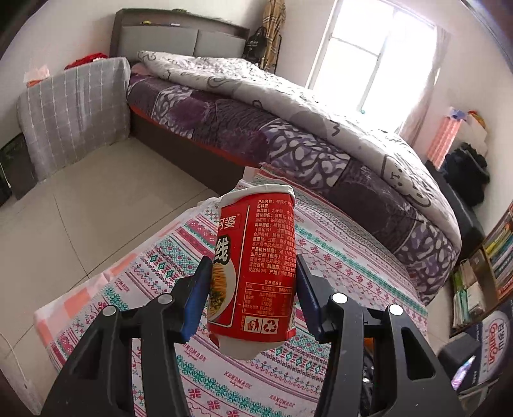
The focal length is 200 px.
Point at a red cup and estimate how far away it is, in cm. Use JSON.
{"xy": [256, 263], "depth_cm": 9.9}
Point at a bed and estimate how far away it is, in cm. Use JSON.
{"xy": [289, 128], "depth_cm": 57.7}
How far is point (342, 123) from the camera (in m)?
0.555
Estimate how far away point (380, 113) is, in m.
1.826
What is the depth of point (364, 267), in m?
0.357
